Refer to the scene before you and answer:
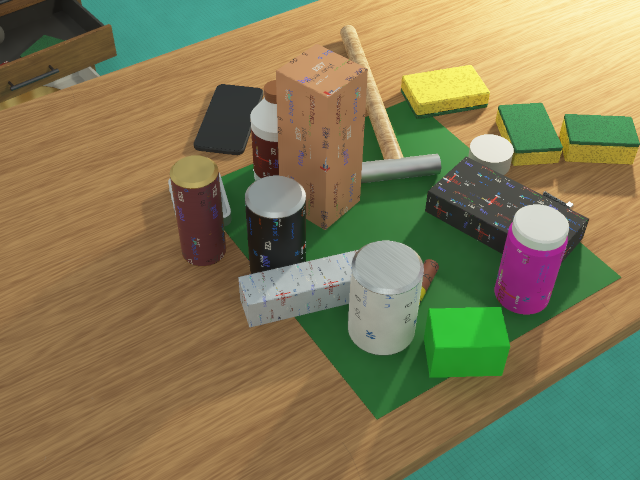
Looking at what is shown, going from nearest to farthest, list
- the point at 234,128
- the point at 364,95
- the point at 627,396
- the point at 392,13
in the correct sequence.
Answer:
the point at 364,95, the point at 234,128, the point at 392,13, the point at 627,396

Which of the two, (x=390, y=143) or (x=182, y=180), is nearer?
(x=182, y=180)

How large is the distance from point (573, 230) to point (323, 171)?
303 mm

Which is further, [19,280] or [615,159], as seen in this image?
[615,159]

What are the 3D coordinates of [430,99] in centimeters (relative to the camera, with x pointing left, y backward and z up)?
(-15.4, -120.6, 19.6)

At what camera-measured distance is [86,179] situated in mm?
1127

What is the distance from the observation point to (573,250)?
3.438 feet

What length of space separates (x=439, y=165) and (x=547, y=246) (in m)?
0.262

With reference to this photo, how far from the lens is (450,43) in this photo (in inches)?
53.17

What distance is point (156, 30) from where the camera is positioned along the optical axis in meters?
2.983

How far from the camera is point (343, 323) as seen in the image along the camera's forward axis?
0.968 meters

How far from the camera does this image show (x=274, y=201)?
926 millimetres

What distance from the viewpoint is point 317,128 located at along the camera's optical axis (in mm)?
961

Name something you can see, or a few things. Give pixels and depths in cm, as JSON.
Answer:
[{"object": "sponge", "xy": [529, 133], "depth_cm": 115.7}]

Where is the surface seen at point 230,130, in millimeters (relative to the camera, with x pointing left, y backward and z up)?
(123, -1186, 150)

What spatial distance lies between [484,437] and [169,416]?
1.167m

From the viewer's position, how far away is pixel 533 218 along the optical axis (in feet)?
2.996

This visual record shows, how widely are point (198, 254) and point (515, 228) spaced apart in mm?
360
